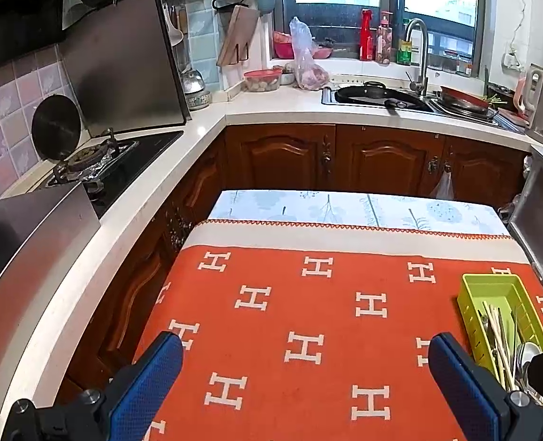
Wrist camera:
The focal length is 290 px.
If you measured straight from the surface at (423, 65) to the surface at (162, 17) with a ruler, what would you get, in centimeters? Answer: 104.0 centimeters.
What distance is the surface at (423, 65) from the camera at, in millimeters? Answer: 1023 millimeters.
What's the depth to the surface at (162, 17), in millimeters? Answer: 599 millimeters.
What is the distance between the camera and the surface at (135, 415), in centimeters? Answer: 6.7 centimeters.
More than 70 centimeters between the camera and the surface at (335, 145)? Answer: Yes.
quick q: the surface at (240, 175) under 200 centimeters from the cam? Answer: Yes.
